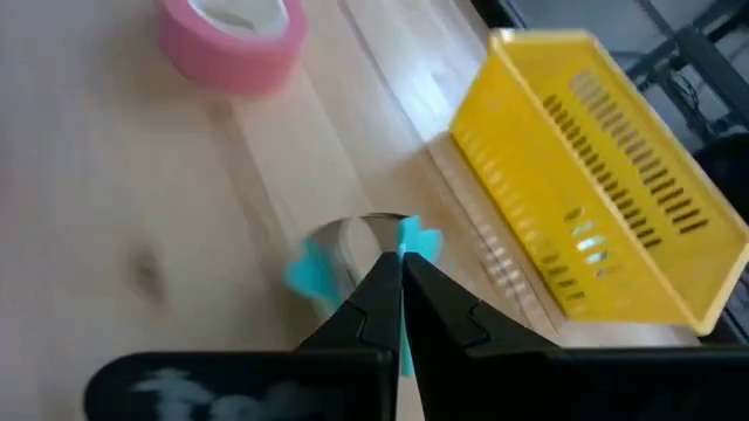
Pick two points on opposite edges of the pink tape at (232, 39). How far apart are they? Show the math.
Real span ≈ 5.8 cm
Edges: (160, 47), (302, 47)
Span in pixels = 302 - 160 = 142 px
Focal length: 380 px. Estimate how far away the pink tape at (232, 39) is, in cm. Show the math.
Depth = focal length * real span / span in pixels = 380 * 5.8 / 142 = 15.5 cm
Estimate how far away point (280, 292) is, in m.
0.137
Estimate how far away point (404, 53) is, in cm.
23.9
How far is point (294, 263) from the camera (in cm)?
14.3
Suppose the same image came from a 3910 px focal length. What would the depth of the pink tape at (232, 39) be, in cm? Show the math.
Depth = focal length * real span / span in pixels = 3910 * 5.8 / 142 = 159.7 cm
